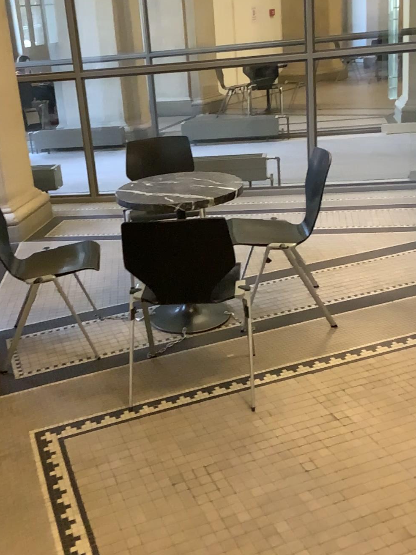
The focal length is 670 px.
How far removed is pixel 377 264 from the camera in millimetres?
4130

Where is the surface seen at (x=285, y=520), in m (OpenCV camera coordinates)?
(0.23, 0.75, 2.16)

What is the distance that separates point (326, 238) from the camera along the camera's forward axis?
4.61 m

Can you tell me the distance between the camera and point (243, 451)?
251 cm

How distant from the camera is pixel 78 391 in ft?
9.77

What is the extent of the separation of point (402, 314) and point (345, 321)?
0.93 ft

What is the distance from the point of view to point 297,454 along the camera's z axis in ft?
8.11

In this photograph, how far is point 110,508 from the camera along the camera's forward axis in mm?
2250

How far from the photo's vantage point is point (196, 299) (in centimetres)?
269

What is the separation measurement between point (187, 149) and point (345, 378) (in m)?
2.02

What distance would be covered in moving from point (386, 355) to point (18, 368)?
1.69m

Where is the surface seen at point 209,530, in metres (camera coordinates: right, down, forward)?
(0.00, 0.77, 2.14)

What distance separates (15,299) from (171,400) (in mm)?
1641

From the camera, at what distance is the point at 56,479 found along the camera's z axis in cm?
240

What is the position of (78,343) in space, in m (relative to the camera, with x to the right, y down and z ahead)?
(-0.65, 0.33, 3.40)

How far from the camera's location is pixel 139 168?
4211 mm
